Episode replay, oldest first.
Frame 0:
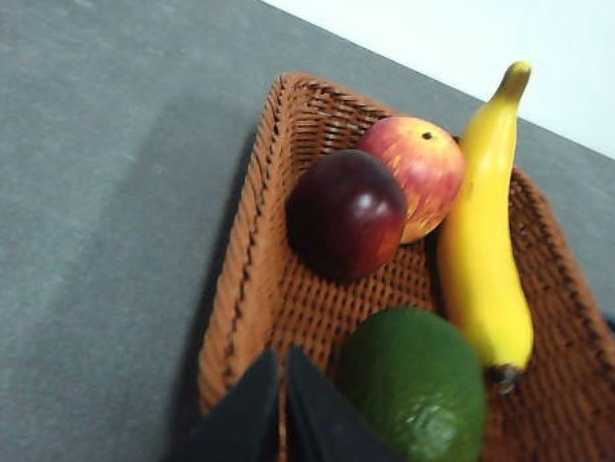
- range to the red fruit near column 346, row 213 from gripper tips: 18 cm.
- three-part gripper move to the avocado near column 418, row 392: Right 5 cm; down 6 cm; forward 8 cm.
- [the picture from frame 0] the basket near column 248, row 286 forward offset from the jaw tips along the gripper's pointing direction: 9 cm.
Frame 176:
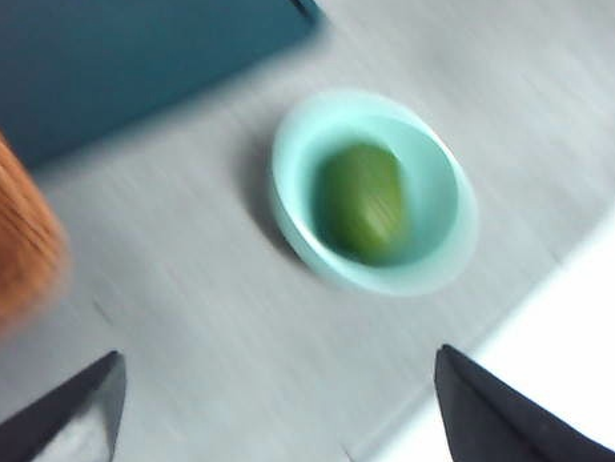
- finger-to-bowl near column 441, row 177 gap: 28 cm.
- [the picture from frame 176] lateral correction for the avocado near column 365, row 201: Right 5 cm.
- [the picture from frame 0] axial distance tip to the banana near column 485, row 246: 21 cm.
